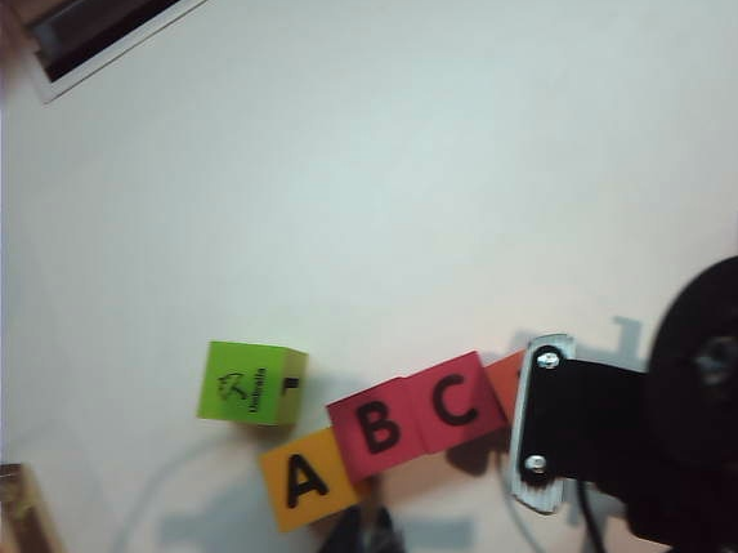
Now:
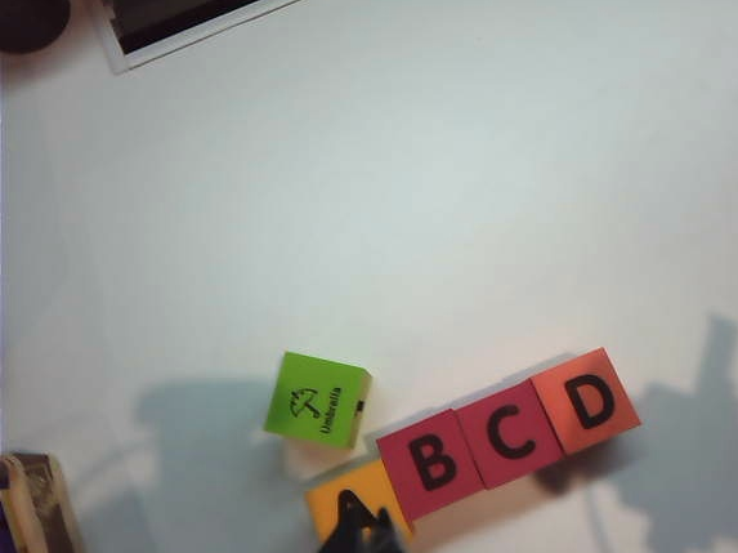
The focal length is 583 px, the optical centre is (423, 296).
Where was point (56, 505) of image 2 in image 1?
[30, 508]
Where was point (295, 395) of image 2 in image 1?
[222, 380]
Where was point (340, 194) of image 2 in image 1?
[261, 184]
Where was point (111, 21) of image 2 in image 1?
[36, 53]
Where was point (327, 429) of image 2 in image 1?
[255, 408]
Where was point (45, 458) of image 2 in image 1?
[18, 466]
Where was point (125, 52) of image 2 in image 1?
[51, 80]
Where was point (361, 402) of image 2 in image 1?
[291, 379]
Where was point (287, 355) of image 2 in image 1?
[213, 343]
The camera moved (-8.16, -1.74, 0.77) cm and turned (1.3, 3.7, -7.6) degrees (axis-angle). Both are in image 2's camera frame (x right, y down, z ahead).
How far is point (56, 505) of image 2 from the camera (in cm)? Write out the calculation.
In image 1: (30, 508)
Lens distortion: small
Corrected for the turn = (30, 508) rotated by (-1.3, -3.7, 7.6) degrees = (-58, 474)
Parallax in x = -58 - 56 = -114 px
Pixels from centre = -58 - 423 = -481 px
Depth = (focal length × move right - pixels from centre × move ahead) / parallax = (583 × (-8.16) - (-481) × 0.77) / (-114) = (-4757.28 - (-370.37)) / (-114) = -4386.91 / (-114) = 38.5 cm
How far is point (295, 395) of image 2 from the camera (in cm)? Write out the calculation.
In image 1: (222, 380)
Lens distortion: small
Corrected for the turn = (222, 380) rotated by (-1.3, -3.7, 7.6) degrees = (168, 365)
Parallax in x = 168 - 295 = -127 px
Pixels from centre = 168 - 423 = -255 px
Depth = (focal length × move right - pixels from centre × move ahead) / parallax = (583 × (-8.16) - (-255) × 0.77) / (-127) = (-4757.28 - (-196.35)) / (-127) = -4560.93 / (-127) = 35.9 cm
